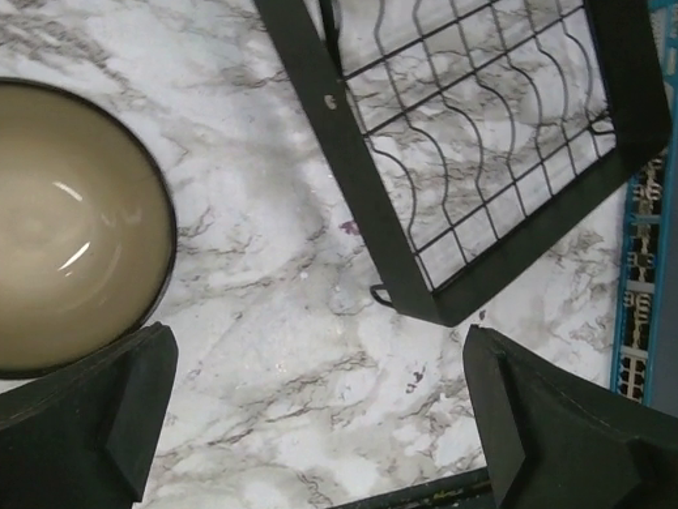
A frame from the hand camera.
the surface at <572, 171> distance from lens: 473 mm
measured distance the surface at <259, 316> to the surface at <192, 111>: 133 mm
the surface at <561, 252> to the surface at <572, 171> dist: 75 mm
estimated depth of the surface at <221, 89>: 312 mm
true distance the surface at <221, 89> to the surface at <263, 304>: 136 mm
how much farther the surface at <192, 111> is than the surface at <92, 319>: 61 mm
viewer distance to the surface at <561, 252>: 475 mm
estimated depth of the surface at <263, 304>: 336 mm
